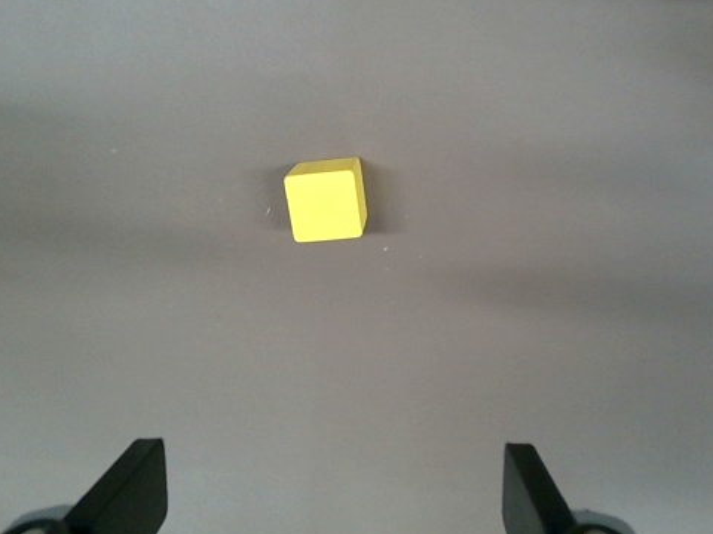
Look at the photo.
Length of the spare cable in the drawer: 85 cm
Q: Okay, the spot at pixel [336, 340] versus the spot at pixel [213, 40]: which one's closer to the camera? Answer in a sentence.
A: Looking at the spot at pixel [336, 340] and the spot at pixel [213, 40], the camera sits closer to the spot at pixel [213, 40].
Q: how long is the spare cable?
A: 85 cm
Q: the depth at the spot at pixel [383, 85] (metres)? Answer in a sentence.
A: From the lens, the spot at pixel [383, 85] is about 0.416 meters away.
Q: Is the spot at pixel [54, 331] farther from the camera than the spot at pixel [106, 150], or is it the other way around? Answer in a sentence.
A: Between the spot at pixel [54, 331] and the spot at pixel [106, 150], the object deeper in the scene is the spot at pixel [54, 331].
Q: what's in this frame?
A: A yellow block sits on a plain grey surface, with two black gripper fingers at the bottom edge of the view.
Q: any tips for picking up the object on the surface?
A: Line the fingers up with two opposite side faces and close gently.
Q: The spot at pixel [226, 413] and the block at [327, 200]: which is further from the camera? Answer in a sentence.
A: Depth comparison of the spot at pixel [226, 413] and the block at [327, 200]: the farther is the spot at pixel [226, 413].
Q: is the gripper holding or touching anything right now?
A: No, the fingers are open with nothing between them.
